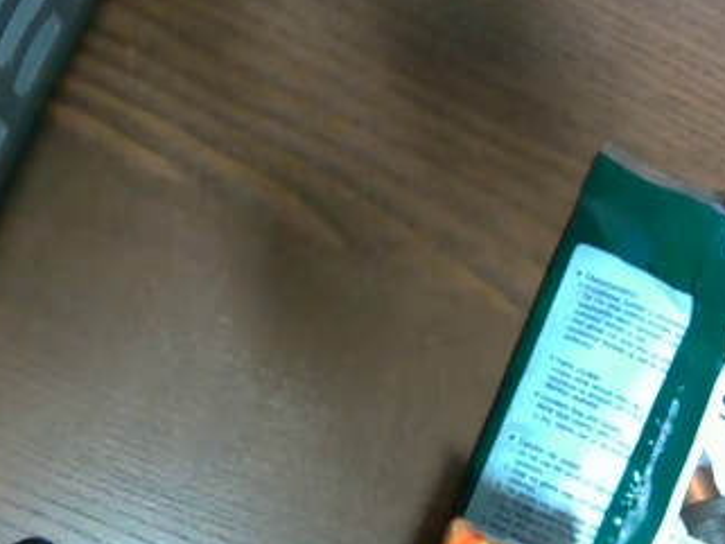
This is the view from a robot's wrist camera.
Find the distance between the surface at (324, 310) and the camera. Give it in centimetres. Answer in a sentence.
The camera sees the surface at (324, 310) at a depth of 27.6 cm.
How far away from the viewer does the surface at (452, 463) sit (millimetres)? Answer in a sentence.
Measured from the camera, the surface at (452, 463) is 272 mm away.
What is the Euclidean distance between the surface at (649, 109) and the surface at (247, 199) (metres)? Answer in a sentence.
The distance of the surface at (649, 109) from the surface at (247, 199) is about 0.169 m.
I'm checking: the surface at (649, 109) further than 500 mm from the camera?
No.
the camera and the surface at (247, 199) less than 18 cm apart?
No.
